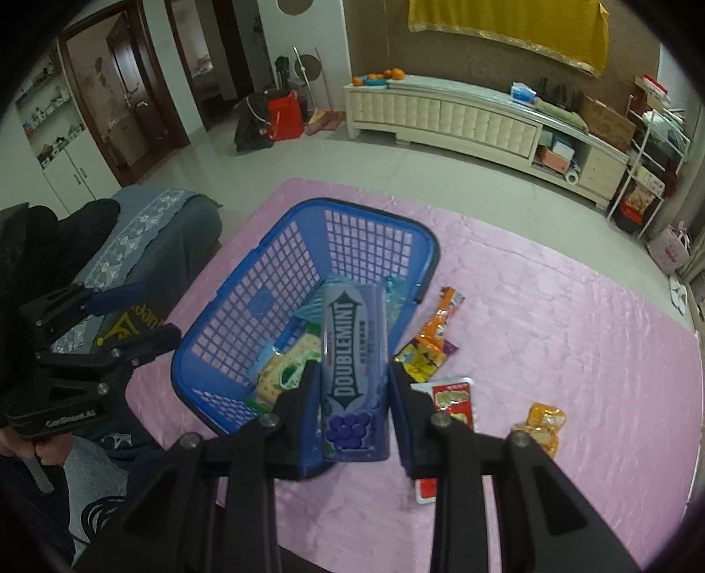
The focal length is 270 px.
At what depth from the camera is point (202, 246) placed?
0.669 m

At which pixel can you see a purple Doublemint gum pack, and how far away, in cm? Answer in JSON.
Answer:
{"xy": [355, 353], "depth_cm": 12.0}

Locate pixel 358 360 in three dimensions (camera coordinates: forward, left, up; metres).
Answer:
(0.119, -0.002, -0.027)

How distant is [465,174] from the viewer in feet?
4.069

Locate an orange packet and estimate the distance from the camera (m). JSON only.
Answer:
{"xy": [441, 326], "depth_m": 0.307}

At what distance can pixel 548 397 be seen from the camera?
0.268 meters

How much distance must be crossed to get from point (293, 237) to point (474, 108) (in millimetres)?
1365

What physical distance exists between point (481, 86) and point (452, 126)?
0.412 m

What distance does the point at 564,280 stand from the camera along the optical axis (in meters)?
0.354

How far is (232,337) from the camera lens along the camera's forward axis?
27.8cm

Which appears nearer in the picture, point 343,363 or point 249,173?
point 343,363

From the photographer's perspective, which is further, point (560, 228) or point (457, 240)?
point (560, 228)

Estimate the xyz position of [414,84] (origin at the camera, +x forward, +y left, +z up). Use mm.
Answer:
(1079, -323, 1148)

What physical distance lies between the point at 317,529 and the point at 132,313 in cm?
62.5

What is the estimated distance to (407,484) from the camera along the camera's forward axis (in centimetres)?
24.3

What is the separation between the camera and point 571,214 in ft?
3.431

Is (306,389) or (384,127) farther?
(384,127)

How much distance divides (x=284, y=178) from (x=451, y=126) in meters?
0.984

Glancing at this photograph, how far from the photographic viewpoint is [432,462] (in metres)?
0.063
